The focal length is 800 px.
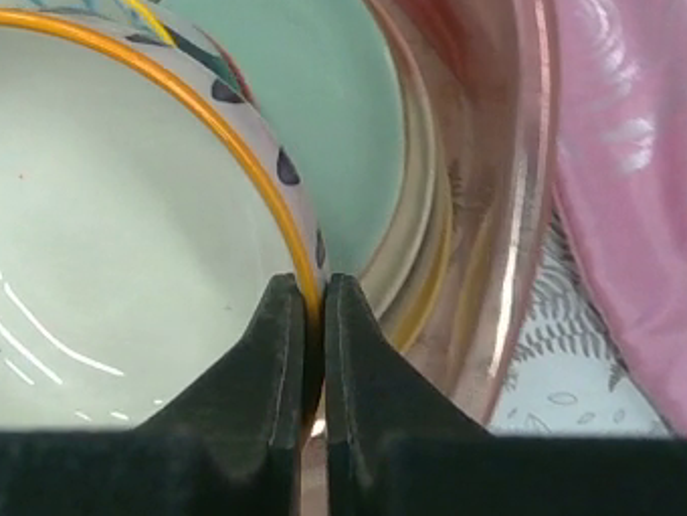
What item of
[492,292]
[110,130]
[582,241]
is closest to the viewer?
[110,130]

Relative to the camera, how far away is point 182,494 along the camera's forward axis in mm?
35

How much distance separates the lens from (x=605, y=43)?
1.202 ft

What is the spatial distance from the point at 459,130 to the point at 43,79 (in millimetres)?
270

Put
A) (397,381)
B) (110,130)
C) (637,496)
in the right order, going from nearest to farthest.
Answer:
(637,496), (397,381), (110,130)

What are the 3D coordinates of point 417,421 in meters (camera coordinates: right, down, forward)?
(0.007, 0.016, 0.082)

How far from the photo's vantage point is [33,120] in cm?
15.3

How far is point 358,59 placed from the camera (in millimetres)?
319

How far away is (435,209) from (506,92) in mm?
104

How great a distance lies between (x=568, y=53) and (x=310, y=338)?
0.301 metres

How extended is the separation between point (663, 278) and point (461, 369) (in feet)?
0.525

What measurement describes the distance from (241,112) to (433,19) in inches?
10.61

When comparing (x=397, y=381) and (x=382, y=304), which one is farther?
(x=382, y=304)

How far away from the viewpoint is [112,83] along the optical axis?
0.142m

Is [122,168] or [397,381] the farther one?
[122,168]

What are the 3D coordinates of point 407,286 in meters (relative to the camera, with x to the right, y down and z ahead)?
(0.027, 0.011, 0.336)

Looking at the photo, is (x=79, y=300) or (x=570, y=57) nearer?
(x=79, y=300)

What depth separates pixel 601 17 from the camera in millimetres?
367

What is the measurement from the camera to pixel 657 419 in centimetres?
37.3

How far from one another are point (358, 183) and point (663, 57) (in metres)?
0.157

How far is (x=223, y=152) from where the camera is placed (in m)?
0.139

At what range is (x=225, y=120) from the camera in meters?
0.125

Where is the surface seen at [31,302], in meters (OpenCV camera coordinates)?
(-0.068, 0.009, 0.172)
